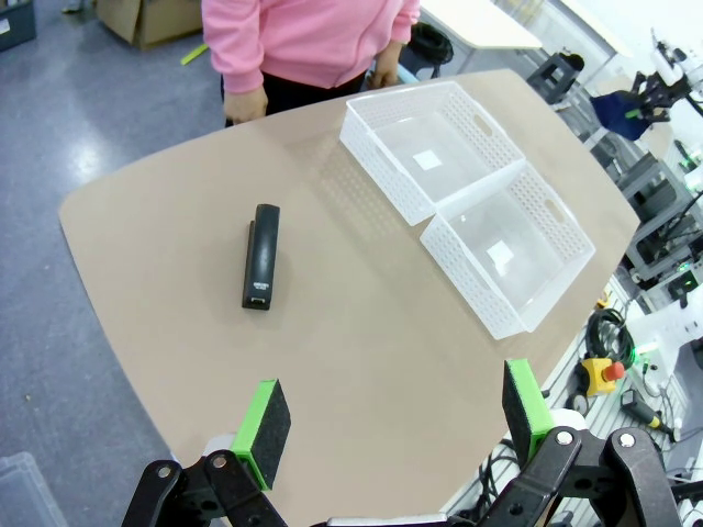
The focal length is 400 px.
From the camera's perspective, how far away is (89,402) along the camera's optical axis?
103.8 cm

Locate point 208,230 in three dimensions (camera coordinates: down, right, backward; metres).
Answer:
(-0.050, -0.182, -0.479)

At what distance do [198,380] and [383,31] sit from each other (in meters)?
0.736

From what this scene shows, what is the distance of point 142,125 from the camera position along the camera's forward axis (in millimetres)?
1578

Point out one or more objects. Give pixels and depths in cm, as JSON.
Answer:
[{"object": "stapler", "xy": [261, 256], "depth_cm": 43.4}]

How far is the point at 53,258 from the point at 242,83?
111.5 centimetres

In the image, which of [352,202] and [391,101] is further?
[391,101]

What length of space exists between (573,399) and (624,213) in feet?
1.782

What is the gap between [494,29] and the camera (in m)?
1.186

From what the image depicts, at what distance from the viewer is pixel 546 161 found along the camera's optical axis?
0.846m

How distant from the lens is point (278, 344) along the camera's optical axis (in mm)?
448

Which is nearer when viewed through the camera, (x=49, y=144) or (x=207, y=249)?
(x=207, y=249)

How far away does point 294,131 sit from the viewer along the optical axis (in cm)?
60.4

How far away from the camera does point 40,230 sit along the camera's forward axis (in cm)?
120.5

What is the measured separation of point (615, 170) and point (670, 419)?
254.0 cm

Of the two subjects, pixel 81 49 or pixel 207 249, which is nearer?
pixel 207 249

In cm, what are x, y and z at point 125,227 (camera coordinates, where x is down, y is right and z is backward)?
(-5.2, -28.2, -43.9)

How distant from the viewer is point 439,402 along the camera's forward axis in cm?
48.4
